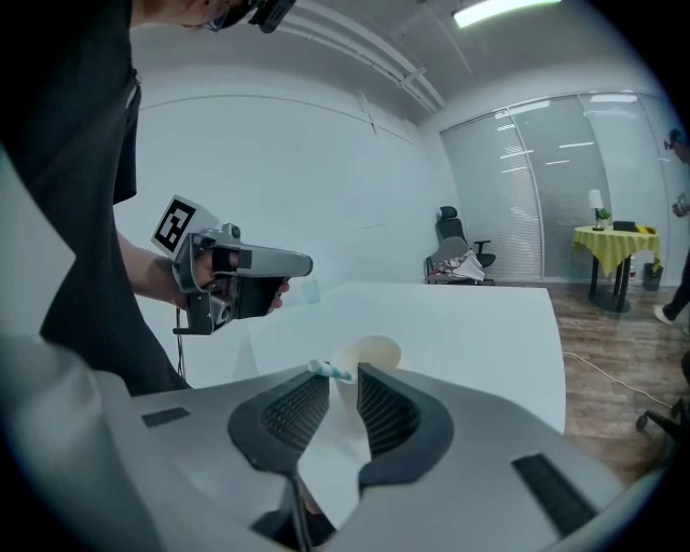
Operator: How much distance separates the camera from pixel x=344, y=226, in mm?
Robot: I'd say 1074 millimeters.
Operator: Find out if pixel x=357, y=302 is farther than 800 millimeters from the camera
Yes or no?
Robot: no
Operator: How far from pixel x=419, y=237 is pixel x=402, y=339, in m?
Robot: Looks like 1.632 meters.
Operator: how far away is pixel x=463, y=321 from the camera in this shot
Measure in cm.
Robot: Depth: 32.1 centimeters.
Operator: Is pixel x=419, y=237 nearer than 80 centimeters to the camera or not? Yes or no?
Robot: no
